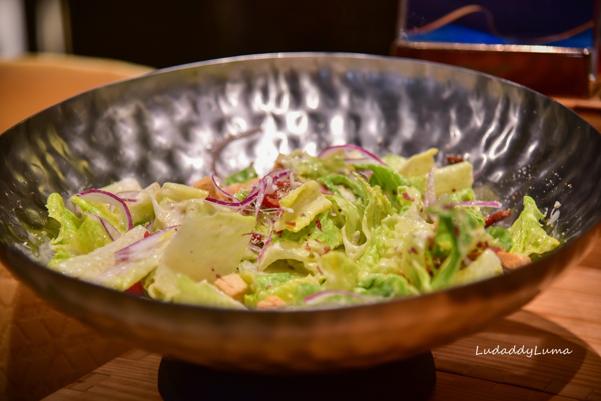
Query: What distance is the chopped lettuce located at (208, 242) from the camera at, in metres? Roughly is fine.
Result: 0.33
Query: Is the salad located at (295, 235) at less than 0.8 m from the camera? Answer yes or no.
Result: yes
